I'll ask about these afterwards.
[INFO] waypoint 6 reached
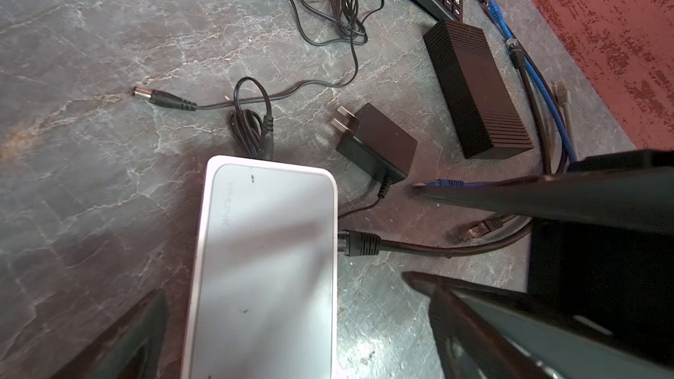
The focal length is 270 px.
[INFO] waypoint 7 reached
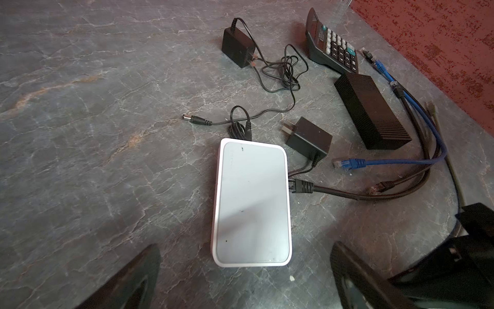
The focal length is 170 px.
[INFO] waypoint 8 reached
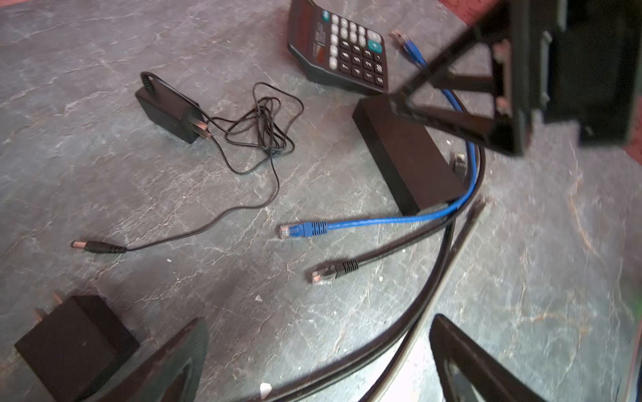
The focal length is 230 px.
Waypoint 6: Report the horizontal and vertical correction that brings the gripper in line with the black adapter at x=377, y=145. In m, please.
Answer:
0.058 right and 0.007 up
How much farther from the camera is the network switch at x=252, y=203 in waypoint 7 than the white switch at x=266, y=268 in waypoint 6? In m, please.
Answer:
0.033
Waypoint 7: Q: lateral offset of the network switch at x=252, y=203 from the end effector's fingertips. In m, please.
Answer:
0.008 right
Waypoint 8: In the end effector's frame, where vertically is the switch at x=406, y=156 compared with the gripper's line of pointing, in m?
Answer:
0.016 up
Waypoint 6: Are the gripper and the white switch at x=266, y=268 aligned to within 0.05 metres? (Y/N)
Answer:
Y
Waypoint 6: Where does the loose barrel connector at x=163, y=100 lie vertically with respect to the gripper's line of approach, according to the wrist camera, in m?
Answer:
0.040 up
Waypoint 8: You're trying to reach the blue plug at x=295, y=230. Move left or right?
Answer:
left
